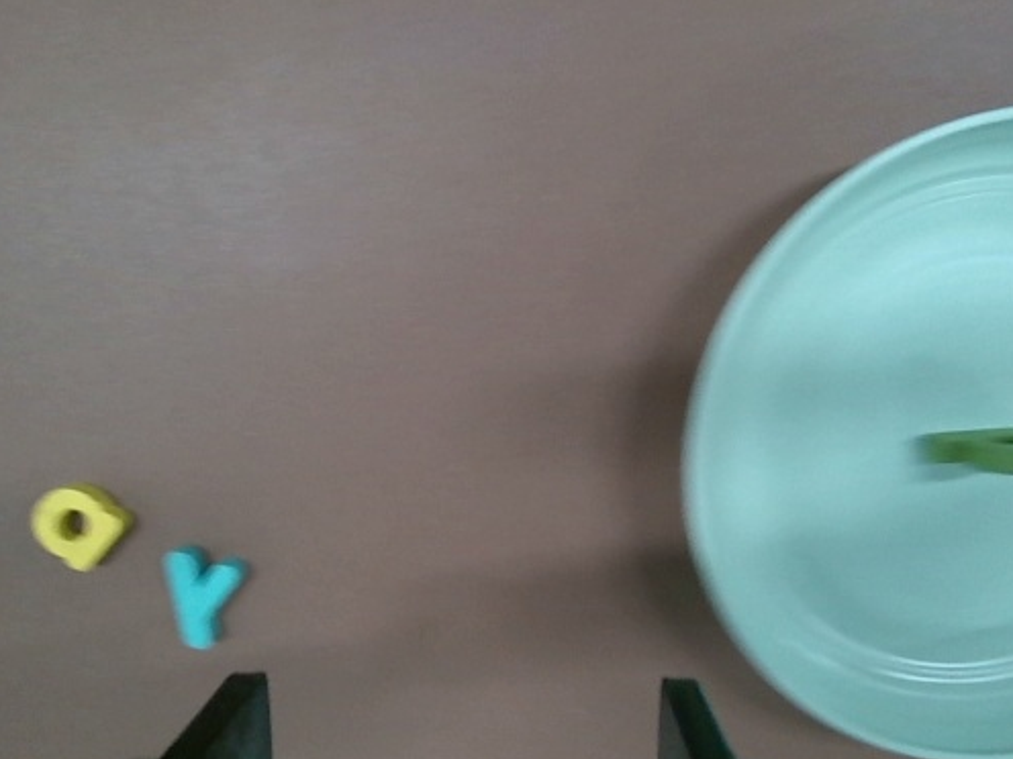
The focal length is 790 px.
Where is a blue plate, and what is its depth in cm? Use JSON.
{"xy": [950, 611], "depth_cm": 26.4}
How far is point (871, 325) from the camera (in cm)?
24.5
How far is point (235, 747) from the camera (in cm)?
13.6
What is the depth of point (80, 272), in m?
0.251
